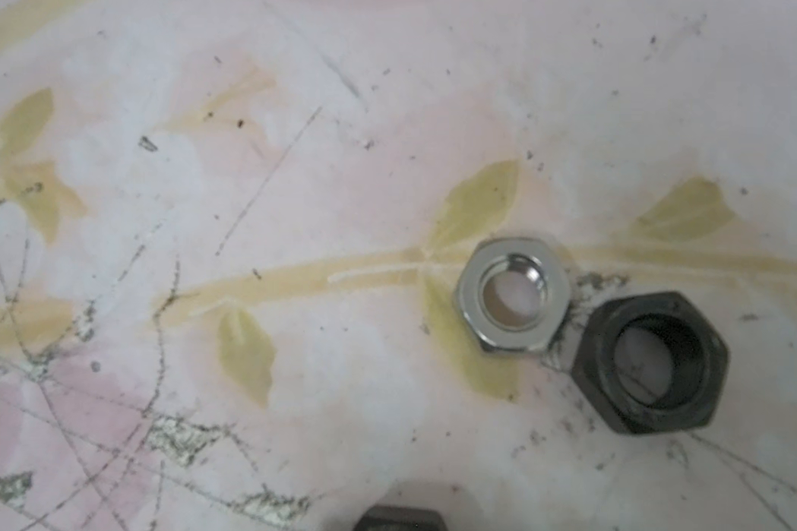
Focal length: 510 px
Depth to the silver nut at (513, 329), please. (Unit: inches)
In camera coordinates, the silver nut at (513, 329) has a depth of 3.9 in.
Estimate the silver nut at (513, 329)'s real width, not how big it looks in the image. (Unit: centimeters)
The real width of the silver nut at (513, 329) is roughly 2.3 cm.
